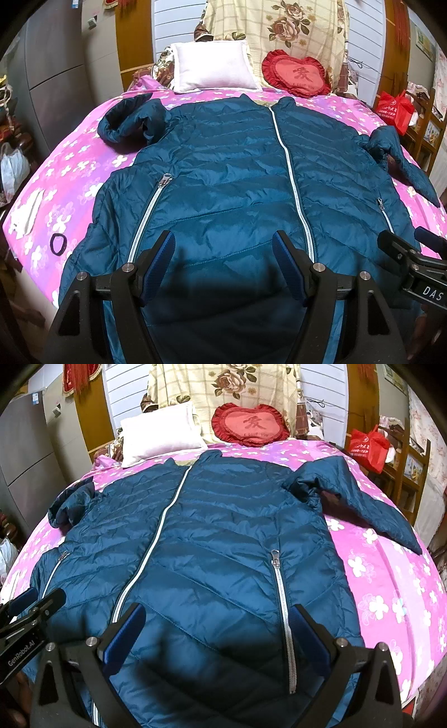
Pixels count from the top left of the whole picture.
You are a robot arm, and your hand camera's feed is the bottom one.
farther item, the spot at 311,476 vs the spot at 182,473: The spot at 182,473.
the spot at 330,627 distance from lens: 13.5 centimetres.
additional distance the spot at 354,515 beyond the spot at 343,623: 15.2 centimetres.
